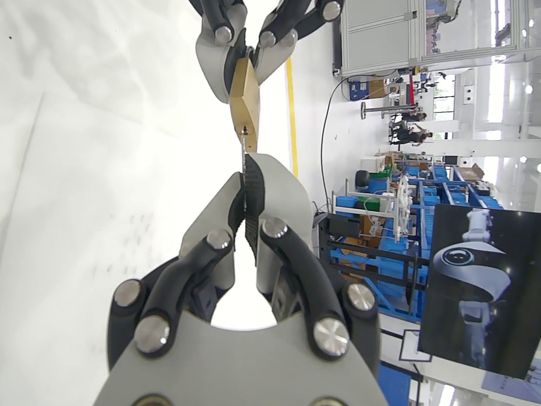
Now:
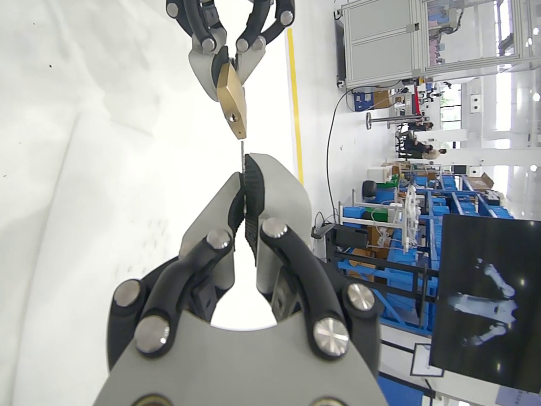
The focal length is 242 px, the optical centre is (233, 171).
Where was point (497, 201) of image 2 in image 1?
[487, 192]
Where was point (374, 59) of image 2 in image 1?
[370, 48]
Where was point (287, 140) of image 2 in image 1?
[283, 128]
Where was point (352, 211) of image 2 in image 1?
[345, 201]
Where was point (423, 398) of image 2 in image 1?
[411, 381]
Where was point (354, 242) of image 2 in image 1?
[346, 231]
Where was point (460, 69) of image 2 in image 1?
[455, 59]
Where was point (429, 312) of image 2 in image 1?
[418, 299]
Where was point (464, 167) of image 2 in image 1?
[455, 157]
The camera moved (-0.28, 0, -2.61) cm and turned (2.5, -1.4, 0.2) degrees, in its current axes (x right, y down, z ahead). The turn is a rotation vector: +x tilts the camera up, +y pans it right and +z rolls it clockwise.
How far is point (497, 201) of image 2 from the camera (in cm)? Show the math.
Same point in image 1: (487, 192)
Lens distortion: too large to triangulate
Depth ≈ 377.8 cm
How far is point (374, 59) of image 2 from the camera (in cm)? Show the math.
Same point in image 1: (370, 48)
Lens distortion: small
With the camera's turn undone = (370, 48) rotated by (-2.5, 1.4, -0.2) degrees = (375, 59)
Shift in x = 375 - 374 = 1 px, too small to triangulate
Depth ≈ 262.0 cm
